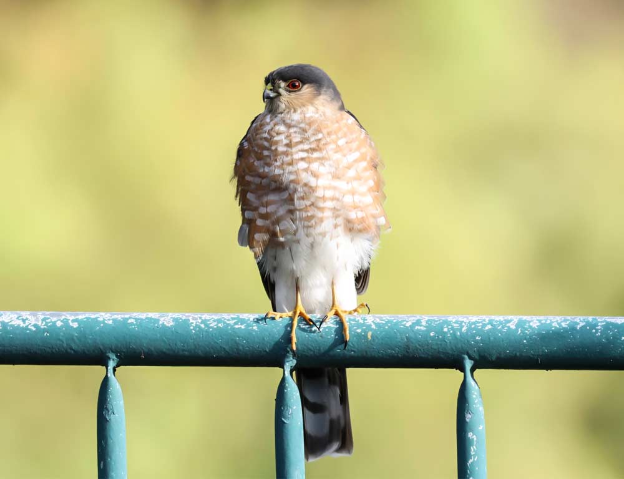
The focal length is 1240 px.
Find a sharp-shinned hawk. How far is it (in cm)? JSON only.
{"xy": [312, 223], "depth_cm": 84.8}
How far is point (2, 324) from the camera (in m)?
0.573
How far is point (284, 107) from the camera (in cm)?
87.1
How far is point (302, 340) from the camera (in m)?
0.580
